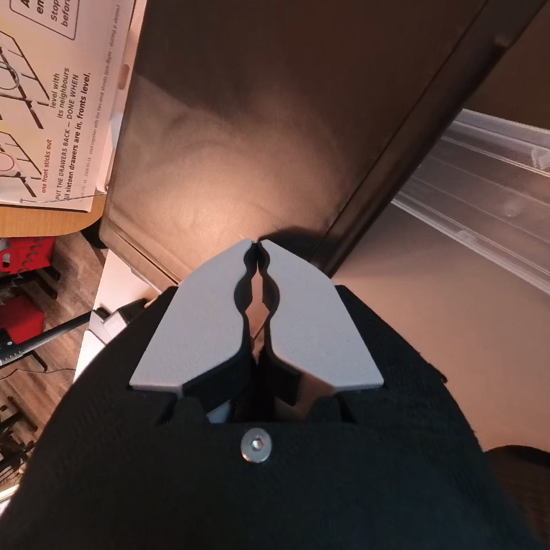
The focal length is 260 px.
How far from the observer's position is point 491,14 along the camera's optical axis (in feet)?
0.28

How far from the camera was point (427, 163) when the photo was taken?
0.928 ft

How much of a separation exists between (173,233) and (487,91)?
0.31 m

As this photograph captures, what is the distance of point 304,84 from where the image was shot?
0.369 feet

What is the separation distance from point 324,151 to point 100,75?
8.05 inches

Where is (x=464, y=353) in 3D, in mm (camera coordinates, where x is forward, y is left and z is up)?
(329, -220, -90)

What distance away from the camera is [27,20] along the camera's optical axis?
0.492ft

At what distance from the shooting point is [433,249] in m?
0.31

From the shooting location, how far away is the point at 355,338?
7.8 centimetres

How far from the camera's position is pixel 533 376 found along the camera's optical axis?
12.25 inches

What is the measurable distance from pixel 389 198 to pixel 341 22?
0.07 m

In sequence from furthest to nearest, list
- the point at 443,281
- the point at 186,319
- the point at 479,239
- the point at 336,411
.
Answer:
the point at 443,281 → the point at 479,239 → the point at 186,319 → the point at 336,411

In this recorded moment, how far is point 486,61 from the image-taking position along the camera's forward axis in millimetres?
91

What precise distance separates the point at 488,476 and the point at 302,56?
5.70 inches

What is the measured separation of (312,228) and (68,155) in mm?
233

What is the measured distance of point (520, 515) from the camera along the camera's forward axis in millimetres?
347

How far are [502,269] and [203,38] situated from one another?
0.34 m

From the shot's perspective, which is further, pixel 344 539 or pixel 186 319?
pixel 186 319

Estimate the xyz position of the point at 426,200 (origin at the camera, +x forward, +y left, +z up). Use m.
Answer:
(0.294, -0.162, 0.083)

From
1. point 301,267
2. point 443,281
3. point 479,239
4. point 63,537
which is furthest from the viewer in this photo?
point 443,281

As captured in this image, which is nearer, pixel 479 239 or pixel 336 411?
pixel 336 411

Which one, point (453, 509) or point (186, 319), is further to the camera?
point (186, 319)

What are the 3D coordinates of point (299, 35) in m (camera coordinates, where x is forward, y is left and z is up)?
(0.107, -0.010, 0.102)
